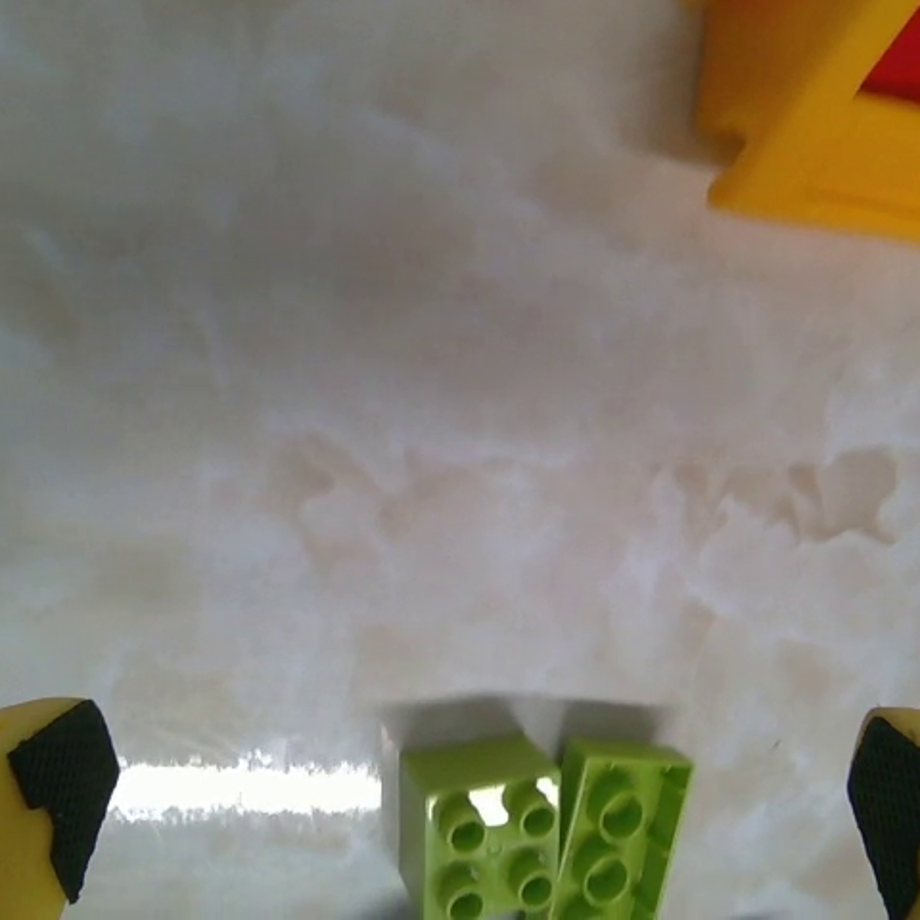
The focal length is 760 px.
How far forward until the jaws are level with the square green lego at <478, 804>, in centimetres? 4.3
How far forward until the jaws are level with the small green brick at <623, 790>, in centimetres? 5.8
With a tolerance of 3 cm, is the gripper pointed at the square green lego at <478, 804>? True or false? False.
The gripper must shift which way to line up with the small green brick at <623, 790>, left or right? right
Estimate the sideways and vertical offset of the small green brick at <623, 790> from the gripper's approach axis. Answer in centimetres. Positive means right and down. [3.5, 7.6]
